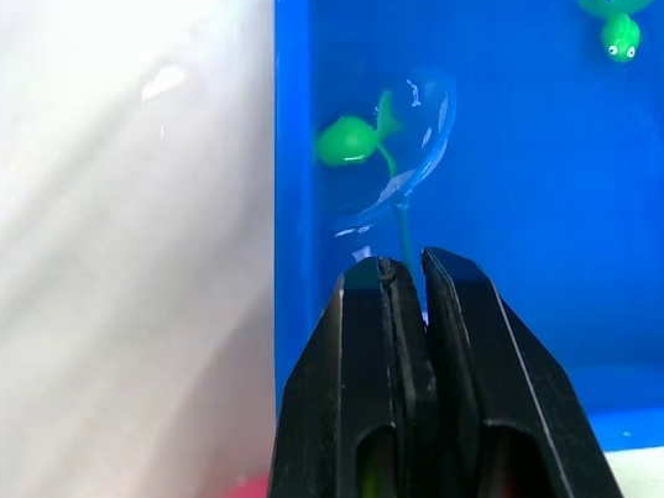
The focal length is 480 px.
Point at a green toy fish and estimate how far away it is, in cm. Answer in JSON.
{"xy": [620, 35], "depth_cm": 19.6}
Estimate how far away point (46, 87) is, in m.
0.205
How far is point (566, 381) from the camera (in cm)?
6.0
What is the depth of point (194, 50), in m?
0.213
